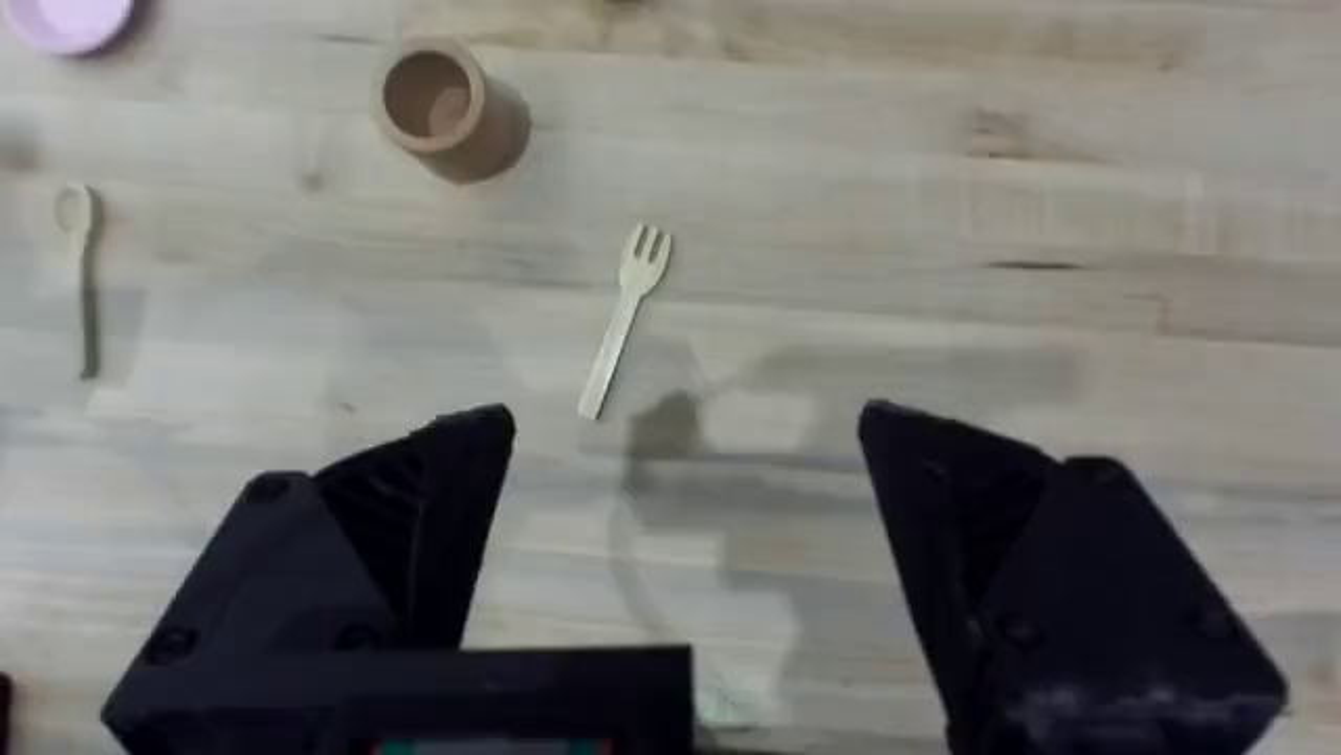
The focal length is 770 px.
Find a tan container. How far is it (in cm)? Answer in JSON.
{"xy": [453, 116], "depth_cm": 41.4}
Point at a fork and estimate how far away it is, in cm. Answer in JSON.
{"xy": [650, 244], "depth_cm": 42.2}
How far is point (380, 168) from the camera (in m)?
0.435
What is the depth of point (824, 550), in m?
0.415
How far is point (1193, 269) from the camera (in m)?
0.411
